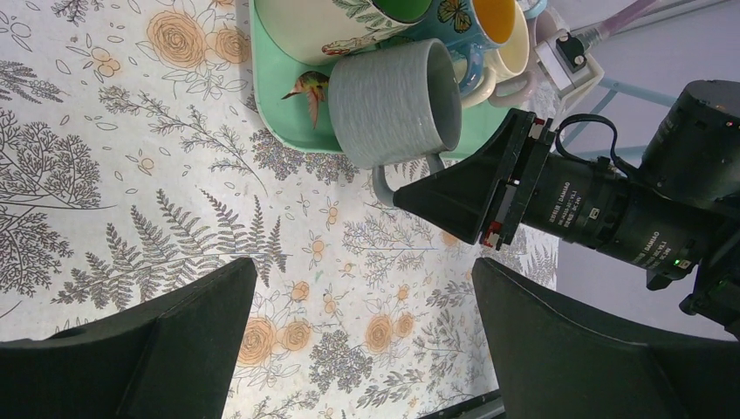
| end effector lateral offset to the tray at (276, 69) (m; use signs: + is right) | -0.079 |
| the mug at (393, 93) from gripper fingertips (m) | 0.171 |
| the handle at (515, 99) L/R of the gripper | right |
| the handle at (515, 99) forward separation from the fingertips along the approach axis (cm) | 35.1 |
